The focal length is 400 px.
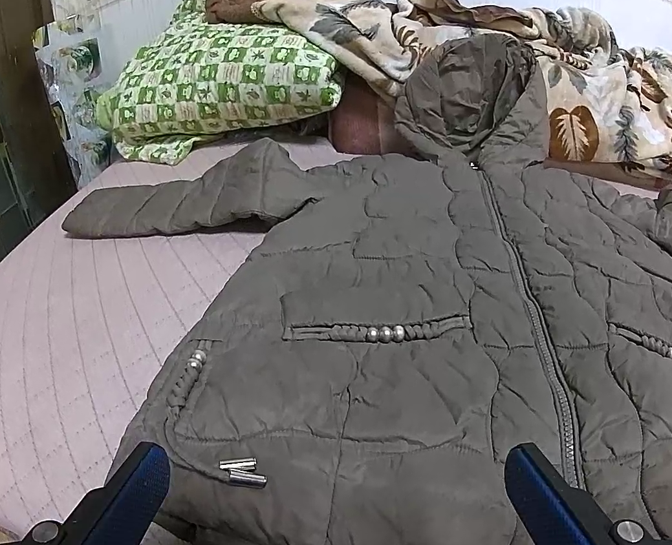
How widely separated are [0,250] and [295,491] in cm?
109.2

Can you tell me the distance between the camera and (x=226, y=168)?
1.802 feet

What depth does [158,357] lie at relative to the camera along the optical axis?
0.985 feet

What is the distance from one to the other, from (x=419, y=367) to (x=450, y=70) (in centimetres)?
53.7

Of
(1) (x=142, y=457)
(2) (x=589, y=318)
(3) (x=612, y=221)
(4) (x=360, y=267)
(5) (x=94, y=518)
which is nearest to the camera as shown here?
(5) (x=94, y=518)

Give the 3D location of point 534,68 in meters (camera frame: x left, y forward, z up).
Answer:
(-0.344, 0.577, 0.376)

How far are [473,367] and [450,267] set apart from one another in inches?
4.73

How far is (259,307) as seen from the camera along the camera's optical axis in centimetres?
29.9

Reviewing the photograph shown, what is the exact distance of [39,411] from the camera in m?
0.253

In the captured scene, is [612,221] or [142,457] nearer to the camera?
[142,457]

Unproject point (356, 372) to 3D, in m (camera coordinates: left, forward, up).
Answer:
(-0.013, 0.249, -0.064)

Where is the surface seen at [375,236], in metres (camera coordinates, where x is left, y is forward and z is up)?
(-0.038, 0.386, 0.036)

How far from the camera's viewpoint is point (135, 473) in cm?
8.2

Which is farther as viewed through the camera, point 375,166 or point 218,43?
point 218,43

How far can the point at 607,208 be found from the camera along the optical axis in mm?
467

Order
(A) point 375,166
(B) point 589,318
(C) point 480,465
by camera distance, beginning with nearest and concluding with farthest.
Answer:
(C) point 480,465 < (B) point 589,318 < (A) point 375,166

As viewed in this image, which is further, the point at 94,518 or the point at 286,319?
the point at 286,319

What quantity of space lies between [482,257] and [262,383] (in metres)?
0.237

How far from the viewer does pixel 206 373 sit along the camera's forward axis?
0.243 m

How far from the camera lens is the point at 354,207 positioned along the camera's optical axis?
45.1 cm

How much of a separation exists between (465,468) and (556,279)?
0.218 meters

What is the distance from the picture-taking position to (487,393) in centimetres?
22.6

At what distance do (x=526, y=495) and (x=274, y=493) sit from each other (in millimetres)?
133
